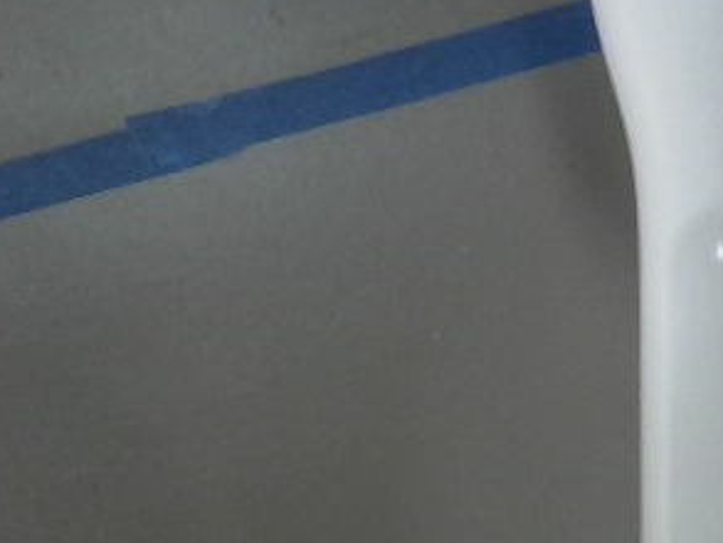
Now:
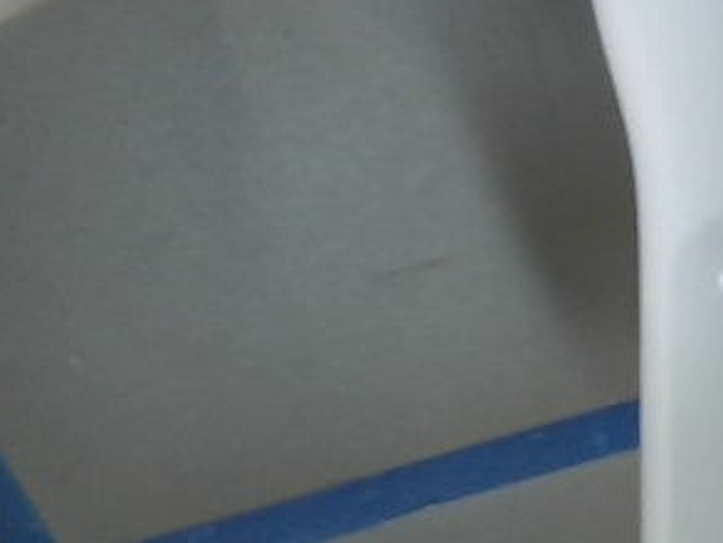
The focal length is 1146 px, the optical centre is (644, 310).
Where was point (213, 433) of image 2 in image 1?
out of view
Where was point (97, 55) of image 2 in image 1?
out of view
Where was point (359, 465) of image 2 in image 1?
out of view
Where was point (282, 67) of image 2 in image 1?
out of view
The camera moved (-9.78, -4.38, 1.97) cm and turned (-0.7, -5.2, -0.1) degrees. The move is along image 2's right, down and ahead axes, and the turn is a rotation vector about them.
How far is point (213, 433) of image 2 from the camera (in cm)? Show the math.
Same point in image 1: out of view, so can't triangulate
Depth by eye ≈ 19.2 cm
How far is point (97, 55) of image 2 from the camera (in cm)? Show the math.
Same point in image 1: out of view, so can't triangulate
Depth by eye ≈ 16.5 cm
